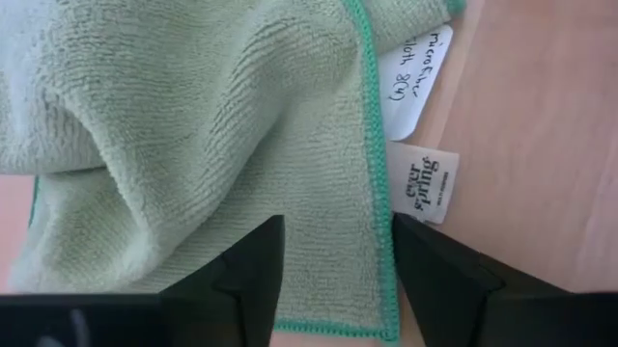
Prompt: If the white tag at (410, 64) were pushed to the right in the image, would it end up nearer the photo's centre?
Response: no

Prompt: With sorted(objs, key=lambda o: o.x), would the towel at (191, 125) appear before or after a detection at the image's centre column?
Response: before

